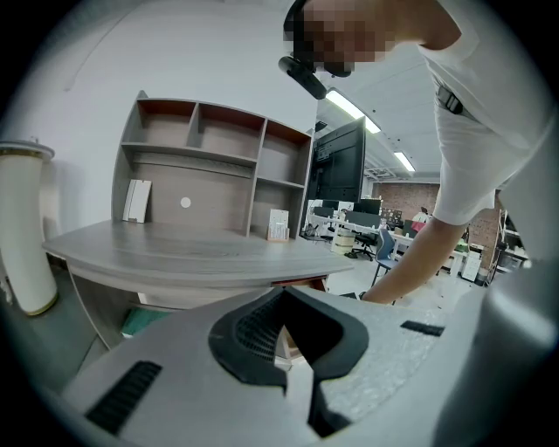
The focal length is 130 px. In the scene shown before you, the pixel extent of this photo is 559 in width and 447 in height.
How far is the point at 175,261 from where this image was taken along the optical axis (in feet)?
0.841

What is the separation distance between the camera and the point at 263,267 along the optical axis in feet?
1.073

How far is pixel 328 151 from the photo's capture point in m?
1.018

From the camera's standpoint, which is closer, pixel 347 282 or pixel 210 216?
pixel 210 216

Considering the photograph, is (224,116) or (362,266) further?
(362,266)

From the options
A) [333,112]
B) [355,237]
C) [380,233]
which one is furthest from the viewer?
[355,237]

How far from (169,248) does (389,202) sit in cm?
567.8

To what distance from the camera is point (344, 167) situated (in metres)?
0.968

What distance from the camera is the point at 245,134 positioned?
1.988 feet

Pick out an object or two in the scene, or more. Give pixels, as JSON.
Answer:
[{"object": "white cylinder", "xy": [26, 235]}]

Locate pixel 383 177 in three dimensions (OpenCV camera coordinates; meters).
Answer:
(3.868, -1.637, 4.024)

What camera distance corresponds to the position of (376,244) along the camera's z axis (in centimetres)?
276.0

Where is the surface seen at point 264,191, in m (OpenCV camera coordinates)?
(-0.086, -0.164, 0.706)

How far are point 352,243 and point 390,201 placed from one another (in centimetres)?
274.5

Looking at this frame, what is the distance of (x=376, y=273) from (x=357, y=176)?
1.512m

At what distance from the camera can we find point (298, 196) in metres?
0.693

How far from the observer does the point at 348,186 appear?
3.072 feet

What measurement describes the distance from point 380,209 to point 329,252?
2238 mm
